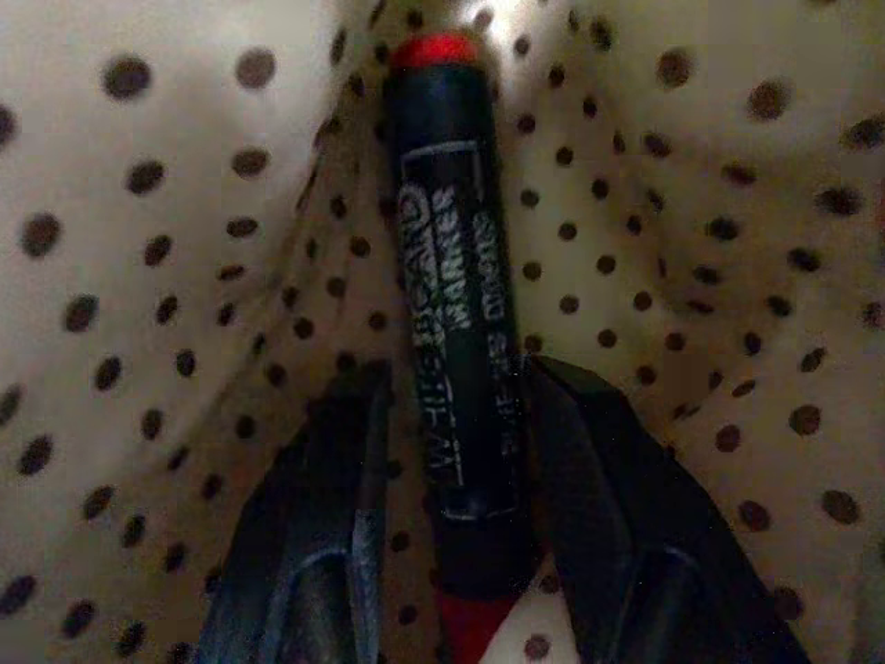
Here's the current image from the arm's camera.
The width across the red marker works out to 1.8 cm.
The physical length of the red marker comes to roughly 10.0 cm.
